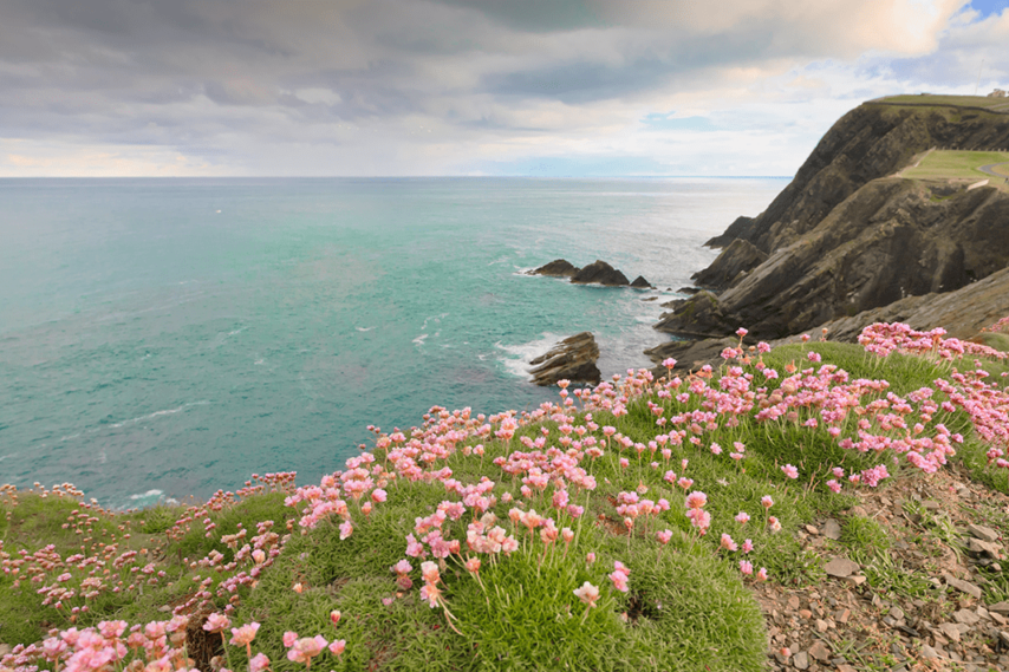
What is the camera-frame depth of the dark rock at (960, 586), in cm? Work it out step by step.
Edges: (943, 577), (982, 594)
Physical size parallel to the image plane ≈ 42.1 cm
Size in pixels = √((982 - 943)² + (594 - 577)²) = 43 px
Focal length ≈ 470 px
Depth = focal length × physical size / size in pixels = 470 × 42.1 / 43 = 460.2 cm
